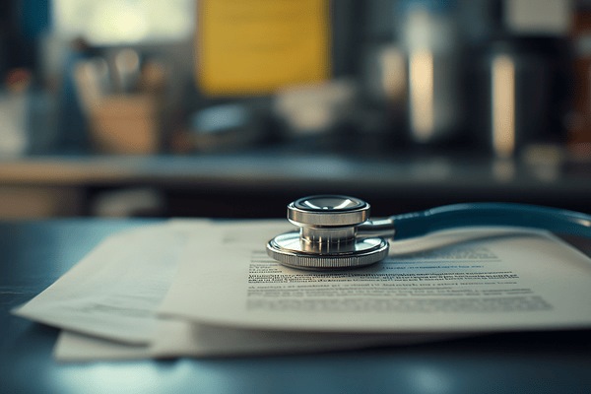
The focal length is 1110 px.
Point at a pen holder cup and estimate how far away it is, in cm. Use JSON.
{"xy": [126, 125], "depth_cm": 118.6}
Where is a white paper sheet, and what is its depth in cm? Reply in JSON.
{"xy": [223, 344], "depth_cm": 40.3}
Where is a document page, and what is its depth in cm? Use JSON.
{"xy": [115, 284], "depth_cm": 46.9}
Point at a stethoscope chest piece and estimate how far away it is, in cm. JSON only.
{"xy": [327, 235], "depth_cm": 48.1}
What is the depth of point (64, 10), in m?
1.394
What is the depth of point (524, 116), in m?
1.112
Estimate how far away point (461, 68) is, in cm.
117.5
